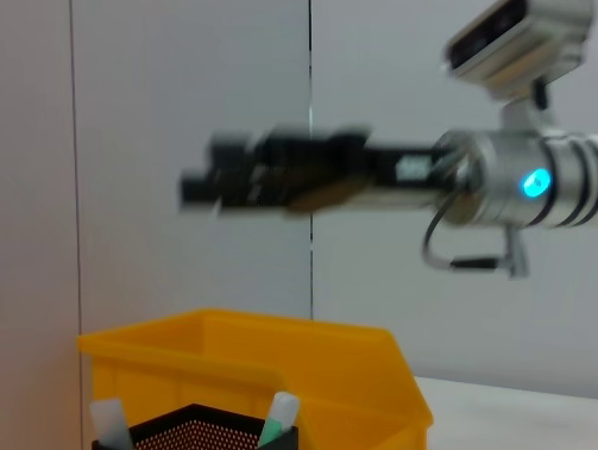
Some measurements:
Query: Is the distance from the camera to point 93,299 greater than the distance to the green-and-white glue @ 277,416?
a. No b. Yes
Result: b
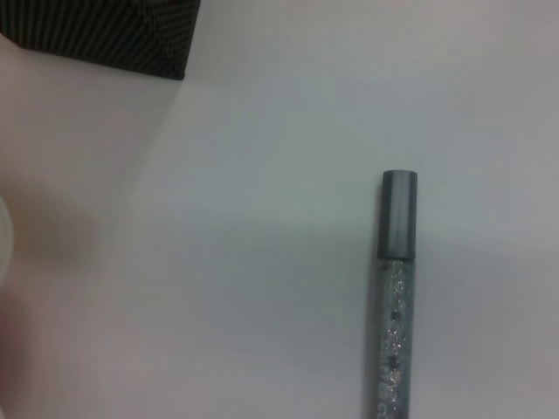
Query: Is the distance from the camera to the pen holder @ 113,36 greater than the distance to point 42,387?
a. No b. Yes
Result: a
